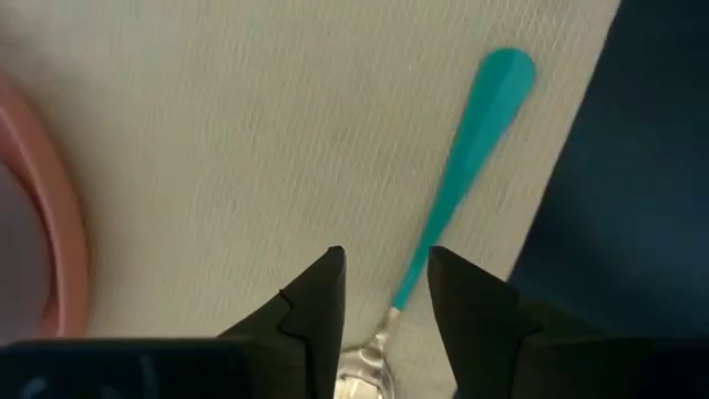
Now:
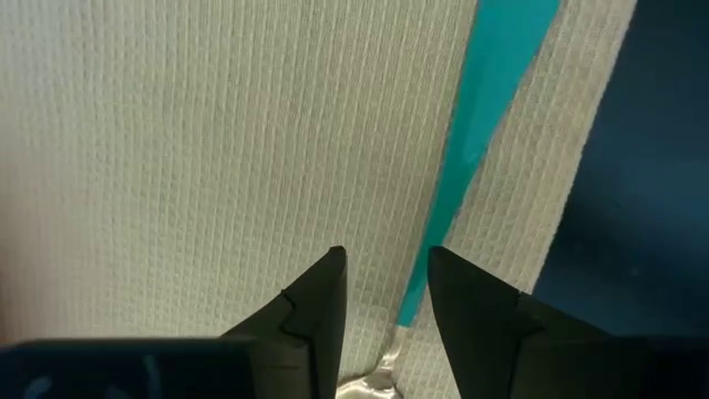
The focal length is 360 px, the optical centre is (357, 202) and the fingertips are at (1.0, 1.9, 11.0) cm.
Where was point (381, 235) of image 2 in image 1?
[383, 232]
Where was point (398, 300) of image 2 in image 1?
[393, 287]
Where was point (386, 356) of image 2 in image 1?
[379, 335]
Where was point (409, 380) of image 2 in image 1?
[396, 357]
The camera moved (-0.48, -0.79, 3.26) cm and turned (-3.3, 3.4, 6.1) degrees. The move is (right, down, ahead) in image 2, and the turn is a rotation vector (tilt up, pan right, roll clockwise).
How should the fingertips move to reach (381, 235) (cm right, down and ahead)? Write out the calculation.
In image 1: (383, 232)
Lens distortion: small
Without the rotation = (383, 232) rotated by (3.3, -3.4, -6.1) degrees = (364, 209)
Parallax in y = 209 - 235 = -26 px
Pixels from centre = 209 - 202 = 7 px
Depth = (focal length × move down - pixels from centre × move ahead) / parallax = (360 × (-0.79) - 7 × 3.26) / (-26) = (-284.4 - 22.82) / (-26) = -307.22 / (-26) = 11.8 cm
Right of the camera = (x - centre x) × depth / focal length = (381 - 357) × 11.8 / 360 = 0.8 cm
Down from the camera = (y - centre y) × depth / focal length = (235 - 202) × 11.8 / 360 = 1.1 cm
Offset = (right, down, depth) - fingertips = (0.8, 1.1, 11.8) - (1.0, 1.9, 11.0) = (-0.2, -0.8, 0.8) cm
Would closing now pinch that exact spot? maybe
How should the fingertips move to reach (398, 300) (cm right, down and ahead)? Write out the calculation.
In image 1: (393, 287)
Lens distortion: small
Without the rotation = (393, 287) rotated by (3.3, -3.4, -6.1) degrees = (379, 262)
Parallax in y = 262 - 300 = -38 px
Pixels from centre = 262 - 202 = 60 px
Depth = (focal length × move down - pixels from centre × move ahead) / parallax = (360 × (-0.79) - 60 × 3.26) / (-38) = (-284.4 - 195.6) / (-38) = -480 / (-38) = 12.6 cm
Right of the camera = (x - centre x) × depth / focal length = (398 - 357) × 12.6 / 360 = 1.4 cm
Down from the camera = (y - centre y) × depth / focal length = (300 - 202) × 12.6 / 360 = 3.4 cm
Offset = (right, down, depth) - fingertips = (1.4, 3.4, 12.6) - (1.0, 1.9, 11.0) = (0.4, 1.5, 1.6) cm
Would closing now pinch that exact spot? no
